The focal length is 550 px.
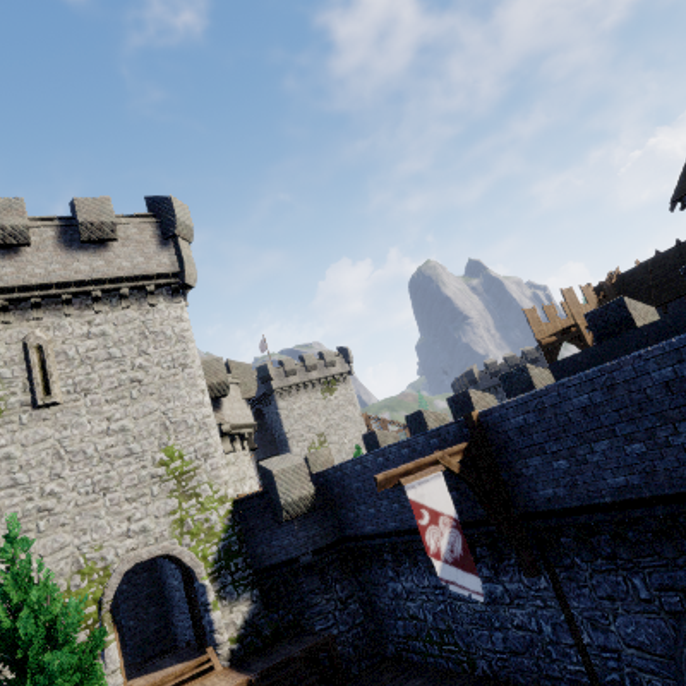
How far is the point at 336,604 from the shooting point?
819 inches

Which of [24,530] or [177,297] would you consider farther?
[177,297]

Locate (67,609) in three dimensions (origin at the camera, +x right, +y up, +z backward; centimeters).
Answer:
(-527, -507, -1106)

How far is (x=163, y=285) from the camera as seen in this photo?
22515 mm

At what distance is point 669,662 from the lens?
11.5 metres

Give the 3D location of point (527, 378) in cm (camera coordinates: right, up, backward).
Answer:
(603, -110, -1790)

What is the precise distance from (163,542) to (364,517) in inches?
274

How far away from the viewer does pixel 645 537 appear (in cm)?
1139

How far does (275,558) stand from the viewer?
2059 cm

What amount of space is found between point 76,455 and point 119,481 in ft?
5.49

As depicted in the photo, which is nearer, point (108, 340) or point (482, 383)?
point (108, 340)

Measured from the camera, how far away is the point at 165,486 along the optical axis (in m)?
20.2

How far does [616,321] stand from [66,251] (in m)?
19.3

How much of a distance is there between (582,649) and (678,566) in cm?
375

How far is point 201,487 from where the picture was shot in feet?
68.0

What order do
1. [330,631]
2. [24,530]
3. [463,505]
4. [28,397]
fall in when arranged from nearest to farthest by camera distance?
[463,505]
[24,530]
[28,397]
[330,631]

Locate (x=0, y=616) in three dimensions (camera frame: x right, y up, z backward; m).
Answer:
(-6.33, -5.03, -10.72)

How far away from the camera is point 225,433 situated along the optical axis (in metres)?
26.1

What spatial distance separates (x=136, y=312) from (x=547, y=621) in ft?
56.9

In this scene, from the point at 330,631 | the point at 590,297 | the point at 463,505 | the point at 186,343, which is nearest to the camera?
the point at 463,505

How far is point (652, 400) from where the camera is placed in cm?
1022

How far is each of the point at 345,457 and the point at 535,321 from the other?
102ft

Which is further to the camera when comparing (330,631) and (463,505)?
(330,631)
